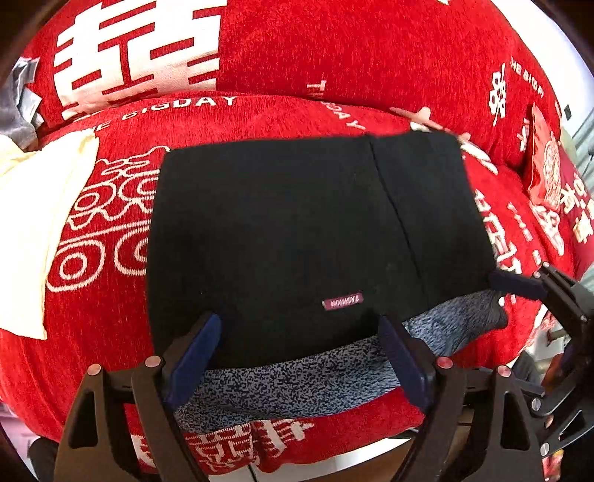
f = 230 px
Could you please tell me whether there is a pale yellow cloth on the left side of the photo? Yes, there is a pale yellow cloth on the left side.
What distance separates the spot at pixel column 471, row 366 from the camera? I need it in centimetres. approx. 17.4 cm
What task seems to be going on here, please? Folding clothes
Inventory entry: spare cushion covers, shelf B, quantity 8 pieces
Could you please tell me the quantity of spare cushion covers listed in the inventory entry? 8 pieces
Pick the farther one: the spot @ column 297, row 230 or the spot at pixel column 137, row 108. the spot at pixel column 137, row 108
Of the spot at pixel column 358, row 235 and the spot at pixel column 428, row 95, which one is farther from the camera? the spot at pixel column 428, row 95
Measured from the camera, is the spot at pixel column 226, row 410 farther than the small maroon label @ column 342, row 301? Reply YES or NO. NO
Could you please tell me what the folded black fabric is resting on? The folded black fabric is resting on a red, patterned sofa cover.
